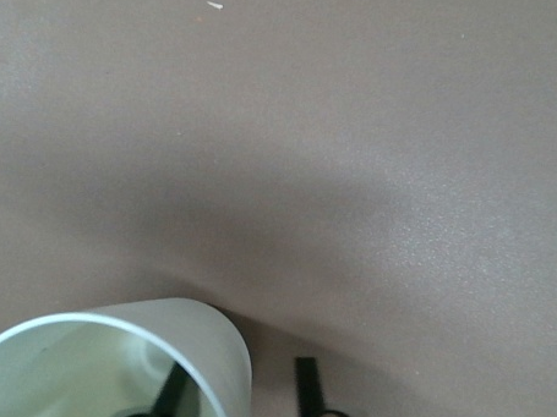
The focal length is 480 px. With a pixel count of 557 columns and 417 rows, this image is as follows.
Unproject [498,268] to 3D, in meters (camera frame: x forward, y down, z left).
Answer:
(0.175, 0.022, -0.082)

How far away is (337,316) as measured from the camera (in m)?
0.181

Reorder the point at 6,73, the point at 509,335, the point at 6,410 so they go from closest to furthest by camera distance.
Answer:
the point at 6,410 → the point at 509,335 → the point at 6,73

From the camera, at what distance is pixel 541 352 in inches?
6.81

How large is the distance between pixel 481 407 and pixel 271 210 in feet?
0.353

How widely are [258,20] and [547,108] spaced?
4.51 inches

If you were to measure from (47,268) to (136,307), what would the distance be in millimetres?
63

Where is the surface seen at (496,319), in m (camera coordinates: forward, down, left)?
(0.175, 0.041, -0.081)

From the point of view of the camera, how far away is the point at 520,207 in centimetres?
17.5

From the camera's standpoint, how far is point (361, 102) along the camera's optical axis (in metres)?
0.182

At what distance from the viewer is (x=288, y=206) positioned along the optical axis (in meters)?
0.184

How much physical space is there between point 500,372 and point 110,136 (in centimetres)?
17.6

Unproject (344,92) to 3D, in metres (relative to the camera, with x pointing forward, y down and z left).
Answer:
(0.183, -0.045, -0.025)

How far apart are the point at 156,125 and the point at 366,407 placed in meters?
0.137

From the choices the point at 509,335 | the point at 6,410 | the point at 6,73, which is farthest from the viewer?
the point at 6,73

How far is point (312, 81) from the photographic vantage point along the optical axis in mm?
184

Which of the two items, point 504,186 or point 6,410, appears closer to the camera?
point 6,410

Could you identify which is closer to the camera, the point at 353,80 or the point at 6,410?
the point at 6,410

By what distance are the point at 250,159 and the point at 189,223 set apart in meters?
0.035

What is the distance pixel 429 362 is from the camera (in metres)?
0.177

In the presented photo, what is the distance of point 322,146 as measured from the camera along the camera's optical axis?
7.20 inches

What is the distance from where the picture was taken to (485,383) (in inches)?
6.88

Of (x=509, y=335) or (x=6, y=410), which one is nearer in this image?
(x=6, y=410)
